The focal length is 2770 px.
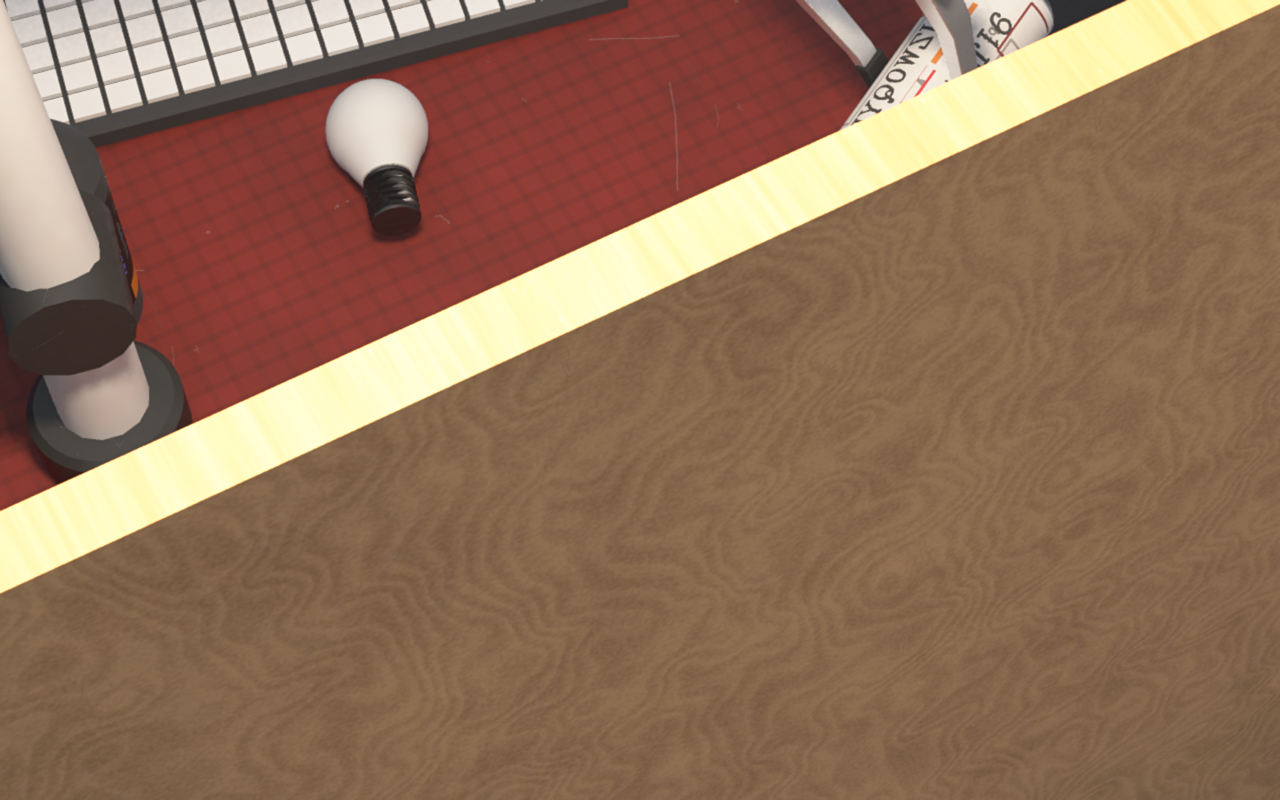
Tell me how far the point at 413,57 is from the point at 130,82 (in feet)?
0.476

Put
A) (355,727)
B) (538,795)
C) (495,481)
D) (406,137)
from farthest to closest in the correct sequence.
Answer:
1. (406,137)
2. (538,795)
3. (355,727)
4. (495,481)

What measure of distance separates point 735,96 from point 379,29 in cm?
18.7

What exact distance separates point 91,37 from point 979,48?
1.540 feet

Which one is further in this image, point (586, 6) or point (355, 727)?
point (586, 6)

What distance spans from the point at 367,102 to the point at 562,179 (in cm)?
10.7

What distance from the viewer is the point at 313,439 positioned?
65.7 cm

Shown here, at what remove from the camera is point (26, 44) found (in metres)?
1.436

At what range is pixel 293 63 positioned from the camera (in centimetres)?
142.4

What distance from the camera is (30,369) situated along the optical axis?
47.58 inches

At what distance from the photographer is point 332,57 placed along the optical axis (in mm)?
1428

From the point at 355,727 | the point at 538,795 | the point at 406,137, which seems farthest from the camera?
the point at 406,137

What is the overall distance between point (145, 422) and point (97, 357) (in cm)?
8.2

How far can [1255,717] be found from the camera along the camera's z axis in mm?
1207

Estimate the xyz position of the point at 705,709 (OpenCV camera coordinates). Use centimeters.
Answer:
(2.1, 10.0, 89.7)

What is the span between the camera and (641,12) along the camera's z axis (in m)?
1.456

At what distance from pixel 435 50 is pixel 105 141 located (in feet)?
0.575

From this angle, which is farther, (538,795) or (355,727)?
(538,795)

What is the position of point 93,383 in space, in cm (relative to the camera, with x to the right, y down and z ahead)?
(-24.6, -0.7, 124.8)

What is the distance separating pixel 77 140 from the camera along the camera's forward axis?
127.0 cm

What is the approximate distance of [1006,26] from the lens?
4.184 ft

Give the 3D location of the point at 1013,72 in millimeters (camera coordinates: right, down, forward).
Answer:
(95, -84, 708)
